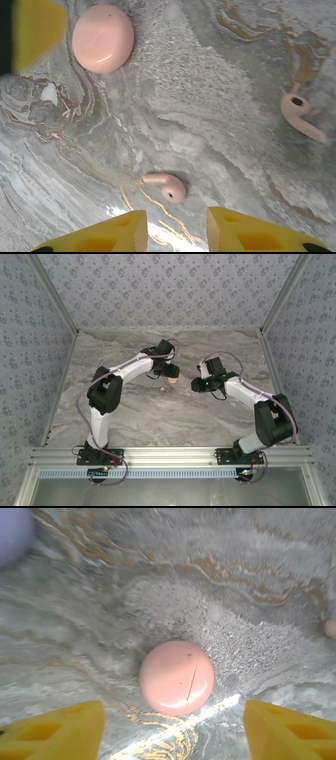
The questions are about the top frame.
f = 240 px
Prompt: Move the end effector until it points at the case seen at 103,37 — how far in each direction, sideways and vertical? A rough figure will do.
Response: Left: 49 millimeters, up: 57 millimeters.

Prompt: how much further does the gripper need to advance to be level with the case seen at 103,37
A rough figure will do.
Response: 107 millimeters.

